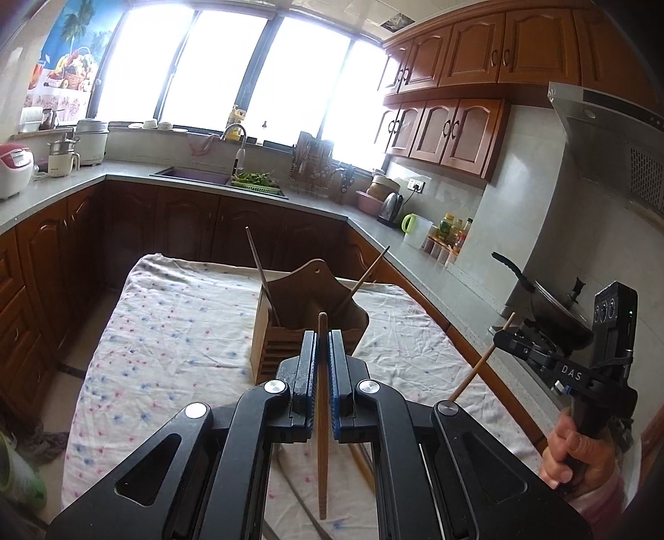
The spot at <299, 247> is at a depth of 1.456 metres.
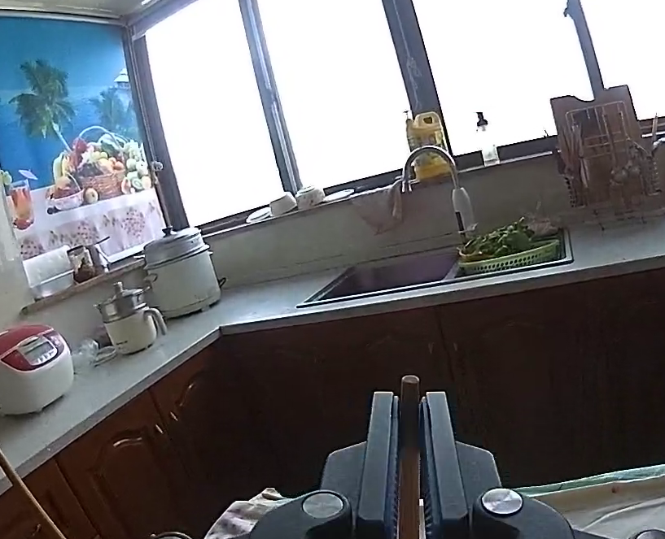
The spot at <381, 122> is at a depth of 1.959 metres.
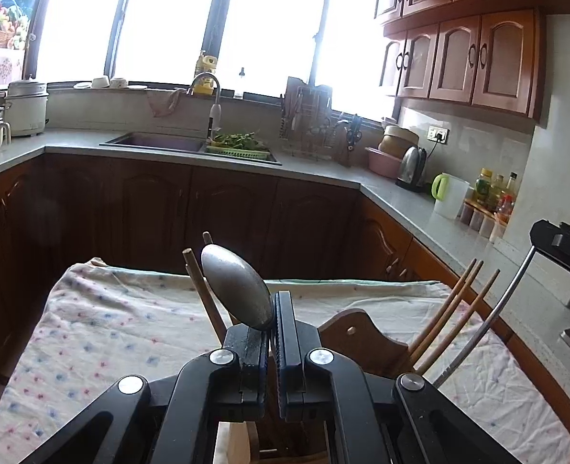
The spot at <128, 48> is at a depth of 1.417 metres.
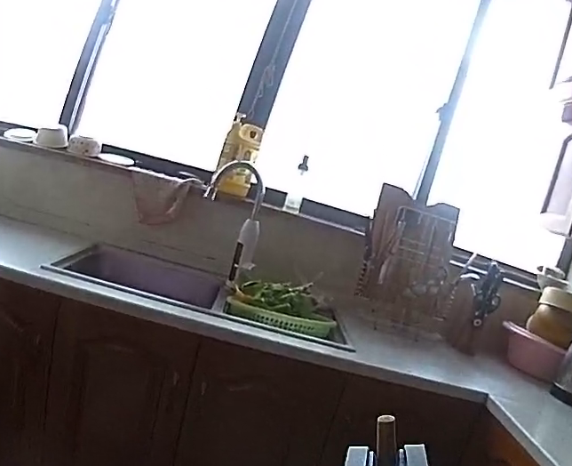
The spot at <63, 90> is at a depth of 1.885 metres.
